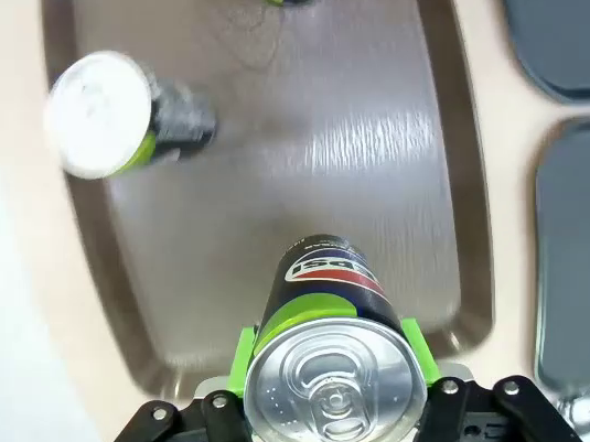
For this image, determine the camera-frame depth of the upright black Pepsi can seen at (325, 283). I'd estimate 13.2 cm.
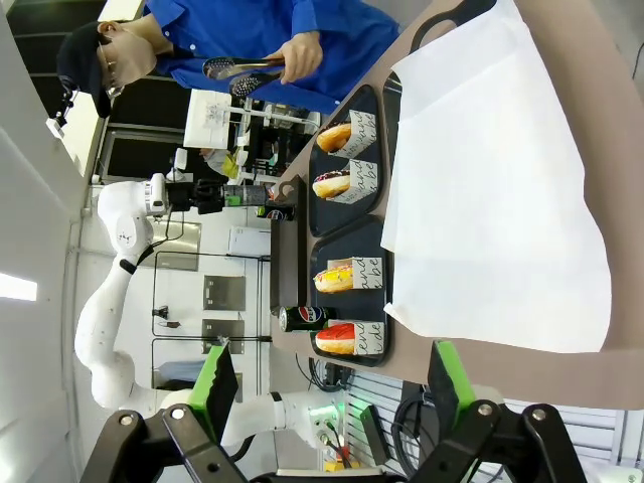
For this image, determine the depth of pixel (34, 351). I'd estimate 253.4 cm.
